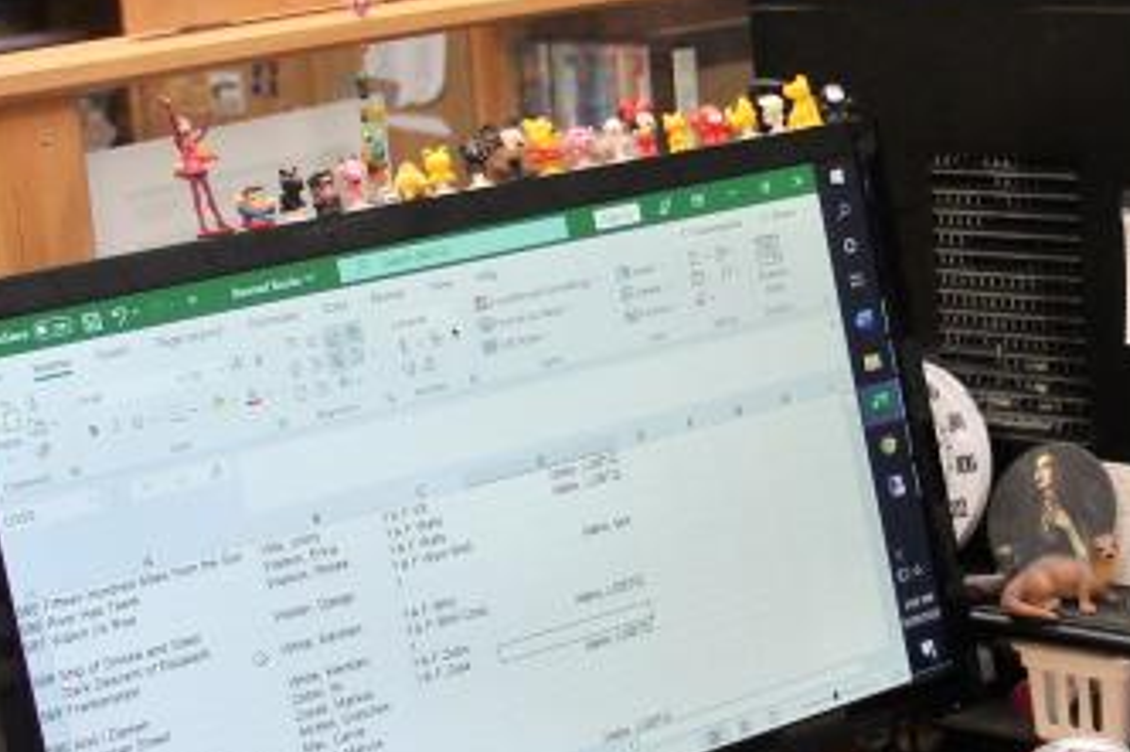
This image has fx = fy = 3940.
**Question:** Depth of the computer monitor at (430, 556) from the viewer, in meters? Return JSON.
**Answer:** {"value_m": 1.91}

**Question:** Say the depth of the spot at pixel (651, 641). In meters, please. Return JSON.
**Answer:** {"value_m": 1.99}

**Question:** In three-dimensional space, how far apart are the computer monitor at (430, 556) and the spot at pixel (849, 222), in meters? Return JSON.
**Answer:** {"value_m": 0.31}

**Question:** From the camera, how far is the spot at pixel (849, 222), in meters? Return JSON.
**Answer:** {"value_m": 2.08}

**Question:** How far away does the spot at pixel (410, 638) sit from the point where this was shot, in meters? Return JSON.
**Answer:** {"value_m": 1.90}

